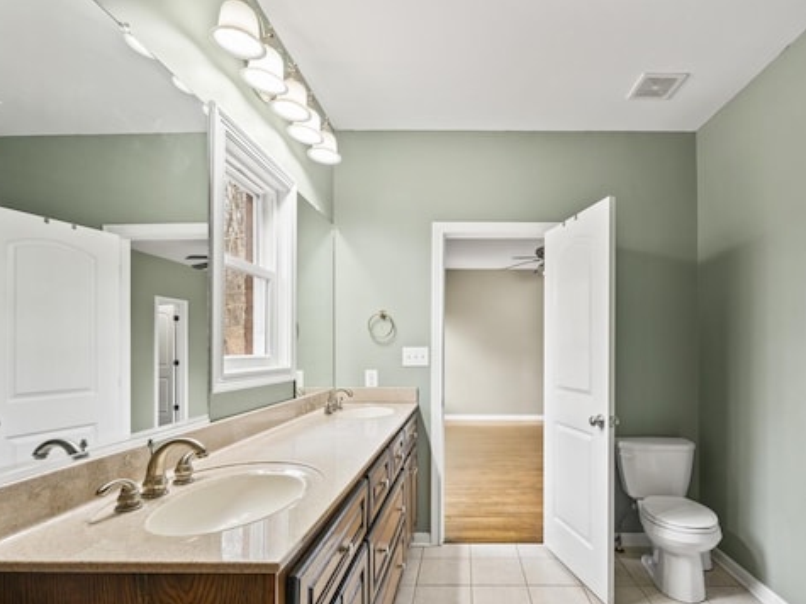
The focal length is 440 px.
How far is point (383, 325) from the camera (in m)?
2.818
